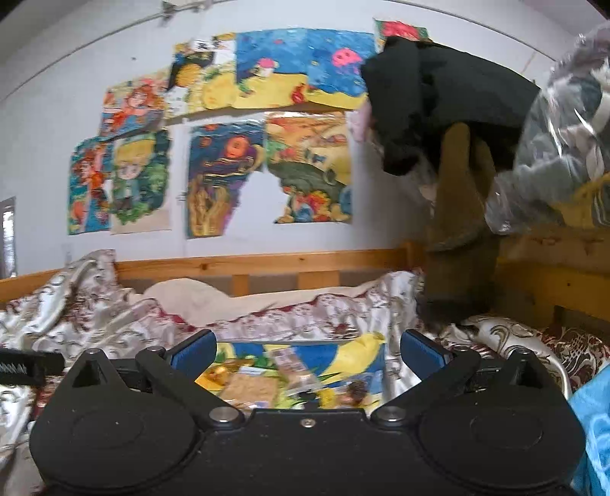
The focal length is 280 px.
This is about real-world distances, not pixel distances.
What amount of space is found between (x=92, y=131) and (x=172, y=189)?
500 mm

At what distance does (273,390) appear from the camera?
0.38m

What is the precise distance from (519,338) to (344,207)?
0.66 metres

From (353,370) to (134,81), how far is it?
120.0 centimetres

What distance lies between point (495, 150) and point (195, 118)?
0.87 meters

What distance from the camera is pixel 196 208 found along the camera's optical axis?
2.744 ft

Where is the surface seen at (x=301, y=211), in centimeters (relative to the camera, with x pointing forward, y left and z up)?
(85.2, 2.3, 15.8)

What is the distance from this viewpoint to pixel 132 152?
0.81 m

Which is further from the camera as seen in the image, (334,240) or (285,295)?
(334,240)

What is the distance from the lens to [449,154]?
1.360 feet

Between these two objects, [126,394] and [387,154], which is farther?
[387,154]

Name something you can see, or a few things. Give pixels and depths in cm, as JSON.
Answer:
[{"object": "tan packet", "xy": [254, 387], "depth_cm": 38.3}]

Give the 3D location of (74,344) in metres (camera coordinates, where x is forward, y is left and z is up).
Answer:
(0.459, 0.525, -0.181)

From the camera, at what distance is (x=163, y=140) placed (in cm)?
80.9

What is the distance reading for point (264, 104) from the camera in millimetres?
807

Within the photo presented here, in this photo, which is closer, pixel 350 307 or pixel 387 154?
pixel 387 154

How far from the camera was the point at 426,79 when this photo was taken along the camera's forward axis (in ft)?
1.47

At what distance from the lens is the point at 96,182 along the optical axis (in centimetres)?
80.7
